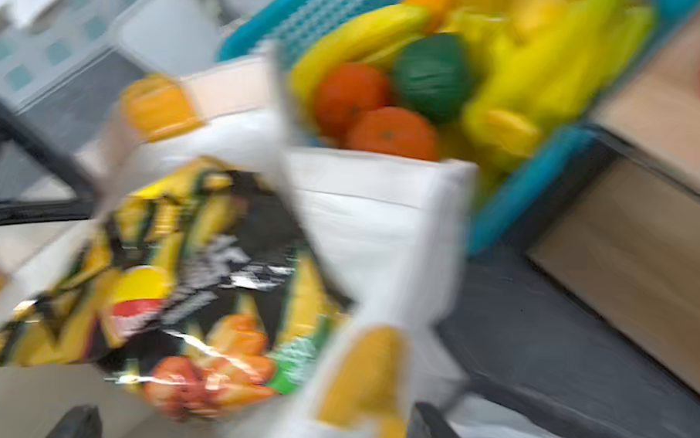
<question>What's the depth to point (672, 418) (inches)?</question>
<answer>15.1</answer>
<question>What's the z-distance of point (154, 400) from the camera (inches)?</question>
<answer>11.3</answer>
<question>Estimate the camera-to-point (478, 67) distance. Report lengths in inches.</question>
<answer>17.3</answer>
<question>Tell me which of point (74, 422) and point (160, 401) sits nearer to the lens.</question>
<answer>point (74, 422)</answer>
